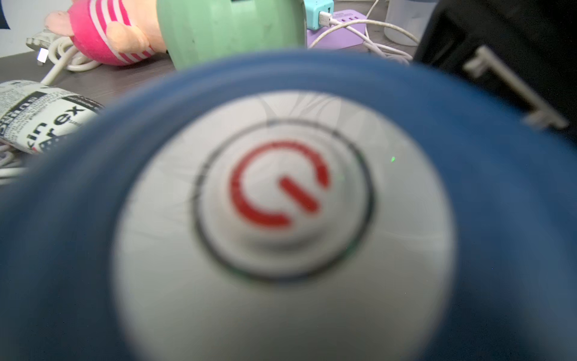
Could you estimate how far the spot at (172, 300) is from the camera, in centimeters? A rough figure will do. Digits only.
7
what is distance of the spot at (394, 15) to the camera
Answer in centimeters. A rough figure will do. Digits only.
29
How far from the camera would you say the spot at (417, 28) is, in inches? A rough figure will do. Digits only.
11
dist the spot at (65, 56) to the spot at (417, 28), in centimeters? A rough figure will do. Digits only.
47
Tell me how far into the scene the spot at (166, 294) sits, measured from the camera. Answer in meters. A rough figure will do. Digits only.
0.07
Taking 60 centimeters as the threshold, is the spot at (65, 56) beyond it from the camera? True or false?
False.
